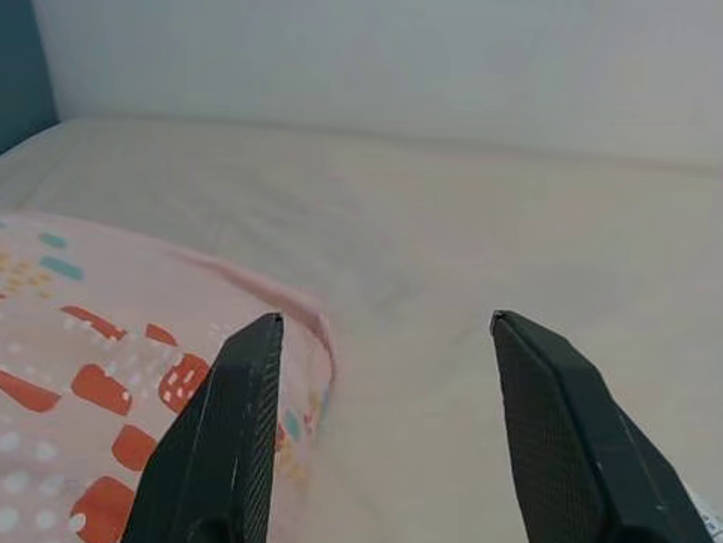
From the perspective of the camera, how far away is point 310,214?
82.3 cm

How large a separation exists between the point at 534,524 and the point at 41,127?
107.2cm

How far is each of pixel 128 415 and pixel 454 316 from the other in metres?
0.43

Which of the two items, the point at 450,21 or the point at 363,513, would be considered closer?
the point at 363,513

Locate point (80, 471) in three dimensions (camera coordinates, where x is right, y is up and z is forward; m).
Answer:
(-0.112, -0.079, 0.234)

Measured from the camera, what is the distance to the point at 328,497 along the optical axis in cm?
44.6

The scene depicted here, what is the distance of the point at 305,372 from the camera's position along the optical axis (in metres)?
0.48

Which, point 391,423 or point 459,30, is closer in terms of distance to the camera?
point 391,423

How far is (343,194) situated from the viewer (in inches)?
34.26

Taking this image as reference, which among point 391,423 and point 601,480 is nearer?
point 601,480

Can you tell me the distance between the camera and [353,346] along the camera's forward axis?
23.55 inches

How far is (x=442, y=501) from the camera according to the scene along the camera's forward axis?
45.3cm

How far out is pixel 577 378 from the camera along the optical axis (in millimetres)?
87

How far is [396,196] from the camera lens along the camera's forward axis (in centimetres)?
87.5

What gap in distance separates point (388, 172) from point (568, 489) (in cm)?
87.8

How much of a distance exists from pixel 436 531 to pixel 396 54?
758 millimetres

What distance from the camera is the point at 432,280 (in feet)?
2.32

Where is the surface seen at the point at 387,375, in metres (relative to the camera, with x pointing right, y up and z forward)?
(0.023, -0.096, 0.566)

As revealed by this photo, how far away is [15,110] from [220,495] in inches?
40.05

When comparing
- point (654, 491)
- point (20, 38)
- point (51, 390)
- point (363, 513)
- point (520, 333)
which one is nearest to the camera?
point (654, 491)

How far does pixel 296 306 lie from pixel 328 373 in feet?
0.22

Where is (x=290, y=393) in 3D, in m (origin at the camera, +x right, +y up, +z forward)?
(-0.052, -0.089, 0.443)

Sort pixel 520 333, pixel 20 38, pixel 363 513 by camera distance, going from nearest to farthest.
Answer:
pixel 520 333, pixel 363 513, pixel 20 38
